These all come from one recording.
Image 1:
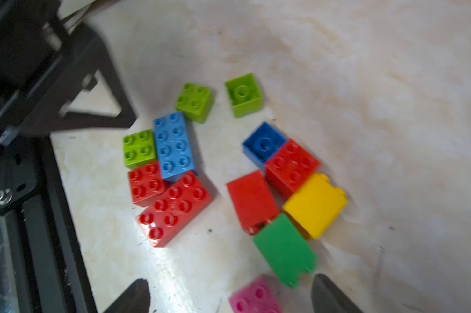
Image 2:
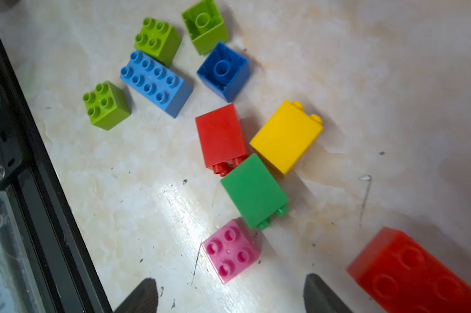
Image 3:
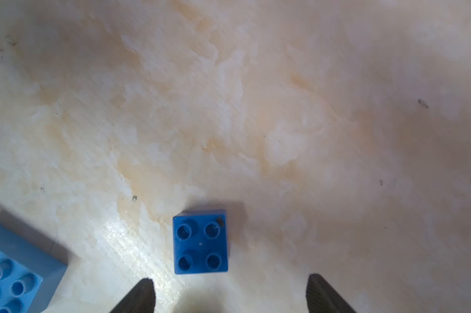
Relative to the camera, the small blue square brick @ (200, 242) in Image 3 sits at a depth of 125 millimetres.
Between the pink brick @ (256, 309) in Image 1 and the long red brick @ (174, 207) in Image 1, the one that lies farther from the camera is the long red brick.
